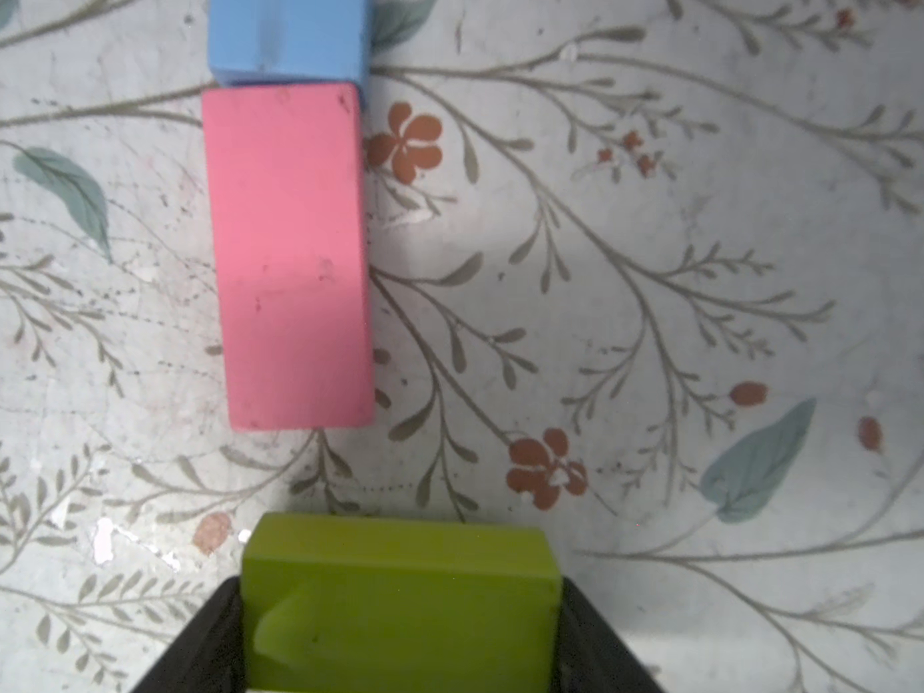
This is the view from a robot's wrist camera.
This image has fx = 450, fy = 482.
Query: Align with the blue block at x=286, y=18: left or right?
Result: left
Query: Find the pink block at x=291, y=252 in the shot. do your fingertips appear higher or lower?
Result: lower
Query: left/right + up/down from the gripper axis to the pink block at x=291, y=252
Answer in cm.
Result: left by 2.2 / up by 6.5
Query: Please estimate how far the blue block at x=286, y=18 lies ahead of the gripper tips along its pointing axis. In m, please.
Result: 0.034
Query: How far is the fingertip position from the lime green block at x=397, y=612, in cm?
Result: 1.3
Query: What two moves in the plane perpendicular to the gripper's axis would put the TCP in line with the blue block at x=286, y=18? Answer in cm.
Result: left by 2.2 / up by 10.1
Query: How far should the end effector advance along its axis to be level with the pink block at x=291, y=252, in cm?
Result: 2.1
